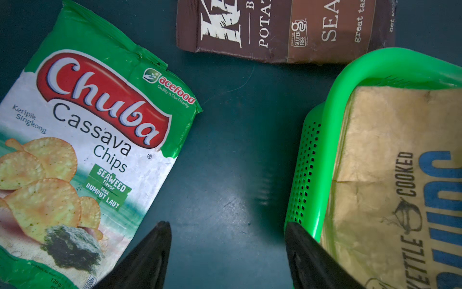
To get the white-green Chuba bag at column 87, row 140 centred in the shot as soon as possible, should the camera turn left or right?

left

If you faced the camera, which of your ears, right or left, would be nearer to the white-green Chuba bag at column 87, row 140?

right

